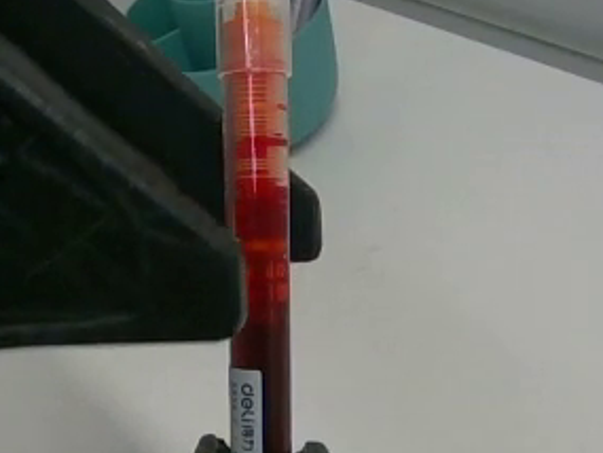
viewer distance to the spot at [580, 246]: 50.7 cm
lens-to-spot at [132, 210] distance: 10.7 cm
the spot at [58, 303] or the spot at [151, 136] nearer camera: The spot at [58, 303]
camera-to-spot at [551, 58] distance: 67.1 cm
